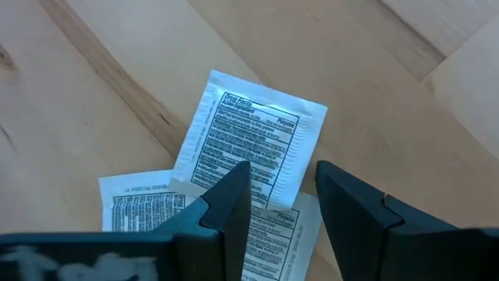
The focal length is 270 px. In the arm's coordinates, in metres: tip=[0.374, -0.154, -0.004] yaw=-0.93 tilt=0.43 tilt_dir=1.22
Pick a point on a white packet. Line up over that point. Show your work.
White packet: pixel (257, 124)
Going straight down, the gripper lands at: (290, 175)
Gap right in the picture: about -0.013 m
Gap up in the picture: about 0.021 m
Picture right, in the arm's axes = (cos(yaw), sin(yaw)) = (cos(-0.93), sin(-0.93)) = (0.598, -0.802)
Picture up, in the arm's axes = (-sin(yaw), cos(yaw)) = (0.802, 0.598)
Move = gap right * picture right + gap up * picture up = -0.013 * (0.598, -0.802) + 0.021 * (0.802, 0.598) = (0.009, 0.023) m
Target = tip + move = (0.374, -0.154) + (0.009, 0.023) = (0.383, -0.131) m
Length of the move = sqrt(0.009^2 + 0.023^2) = 0.025 m
Lined up before the move (within 0.02 m)? 0.025 >= 0.02, so no
